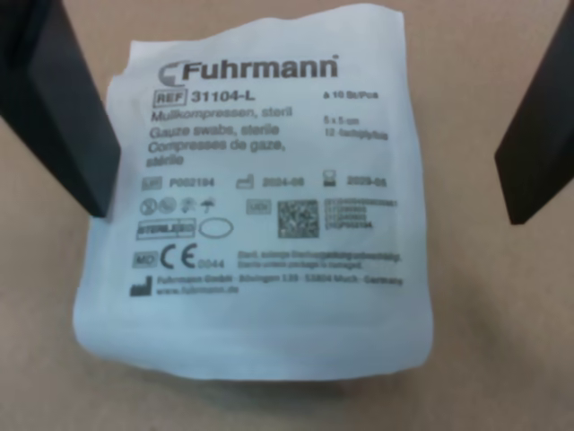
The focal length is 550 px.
The breadth of the white sachet at [256, 192] is about 6.8 centimetres.
